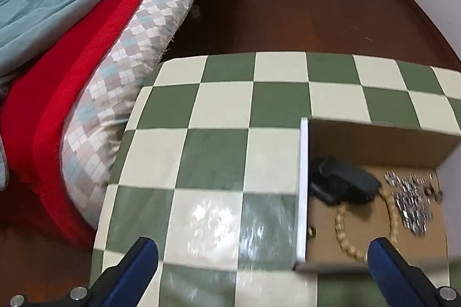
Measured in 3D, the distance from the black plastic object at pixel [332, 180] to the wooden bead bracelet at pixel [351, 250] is seven centimetres.
